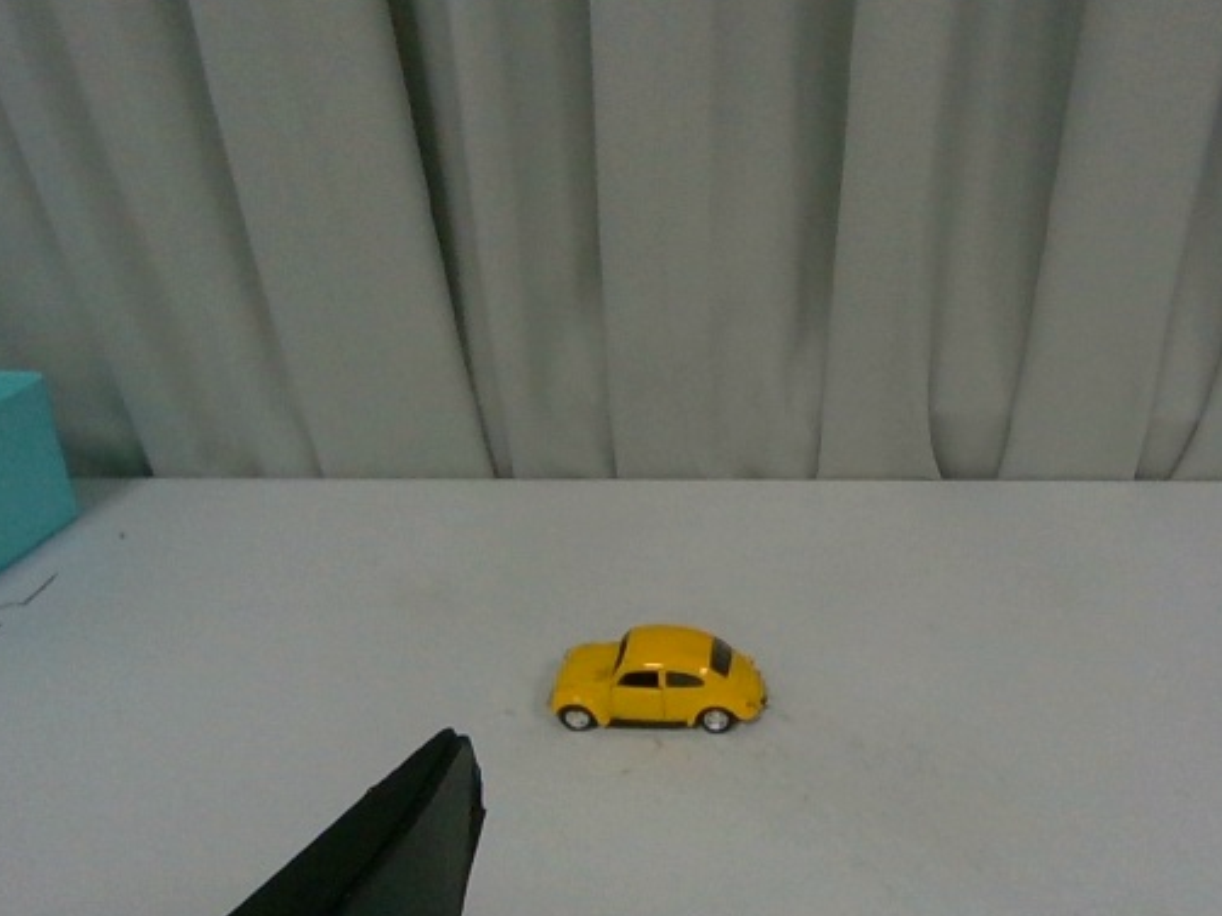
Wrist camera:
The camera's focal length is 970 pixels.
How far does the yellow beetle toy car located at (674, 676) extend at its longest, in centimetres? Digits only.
9.6
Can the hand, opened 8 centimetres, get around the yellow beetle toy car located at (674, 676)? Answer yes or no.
Yes.
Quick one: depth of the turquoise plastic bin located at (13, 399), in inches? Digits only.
22.9
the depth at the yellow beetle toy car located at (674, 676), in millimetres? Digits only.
438
